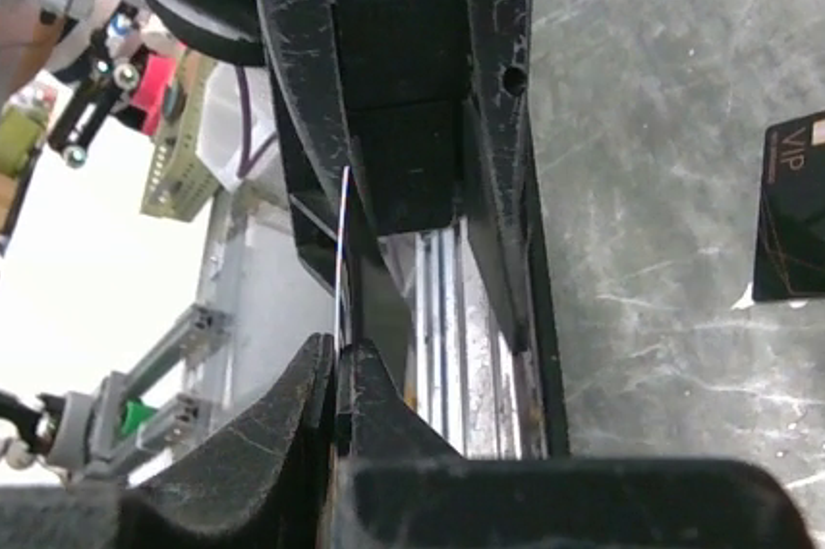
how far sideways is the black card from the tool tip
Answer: right: 18.8 centimetres
